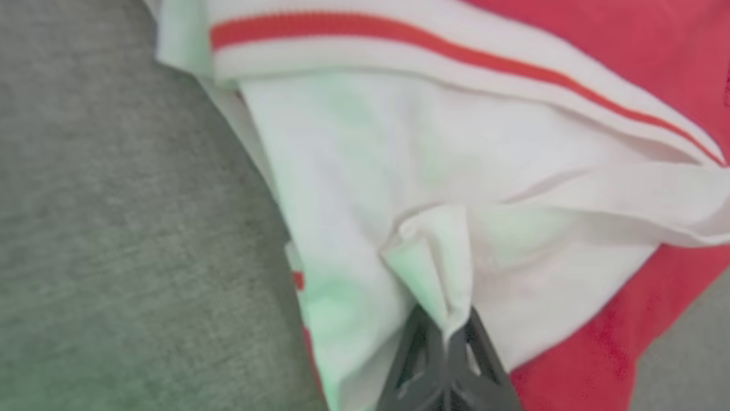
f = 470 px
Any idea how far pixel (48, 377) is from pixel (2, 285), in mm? Approximately 19 millimeters
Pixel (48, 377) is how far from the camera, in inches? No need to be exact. Approximately 4 inches
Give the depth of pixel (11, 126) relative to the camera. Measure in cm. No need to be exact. Approximately 10 centimeters
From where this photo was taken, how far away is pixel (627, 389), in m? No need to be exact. Approximately 0.13 meters
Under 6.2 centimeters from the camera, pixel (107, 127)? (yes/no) No
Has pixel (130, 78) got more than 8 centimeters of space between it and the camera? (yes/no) Yes
